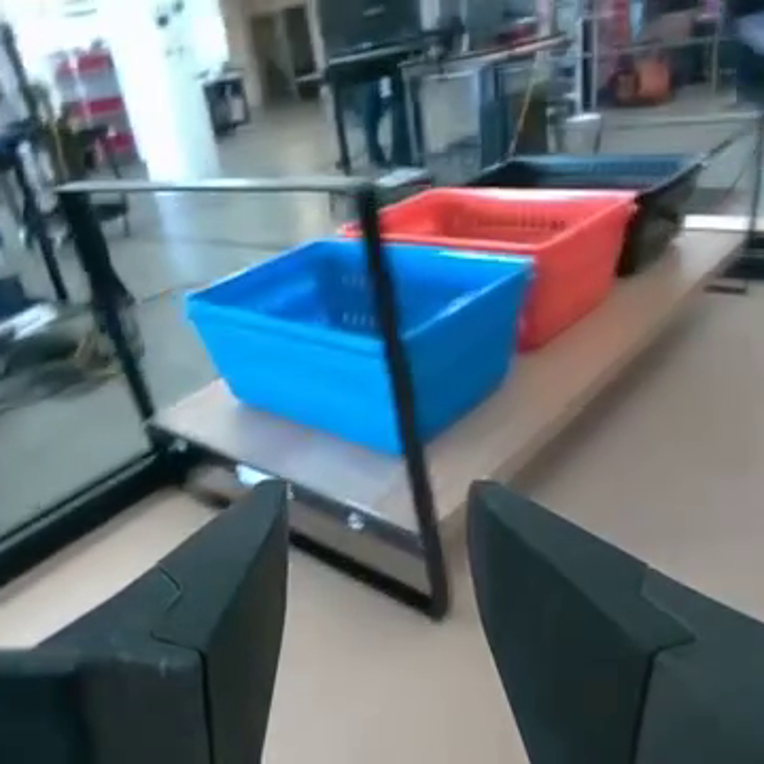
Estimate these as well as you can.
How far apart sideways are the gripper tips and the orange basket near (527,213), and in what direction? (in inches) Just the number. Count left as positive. -5.3
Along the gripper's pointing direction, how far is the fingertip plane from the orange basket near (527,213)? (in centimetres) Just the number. 39.3
